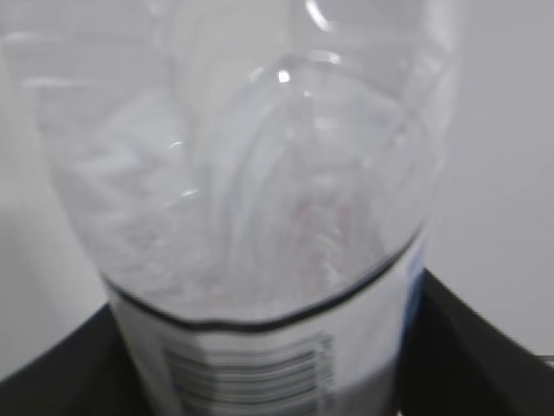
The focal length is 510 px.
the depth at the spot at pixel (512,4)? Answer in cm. Around 23.4 centimeters.
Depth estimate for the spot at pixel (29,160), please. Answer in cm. Close to 23.8 centimeters.
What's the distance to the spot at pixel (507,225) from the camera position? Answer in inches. It's roughly 10.1 inches from the lens.
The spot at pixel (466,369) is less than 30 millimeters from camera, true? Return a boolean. false
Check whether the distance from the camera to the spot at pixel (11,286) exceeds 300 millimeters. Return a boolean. false
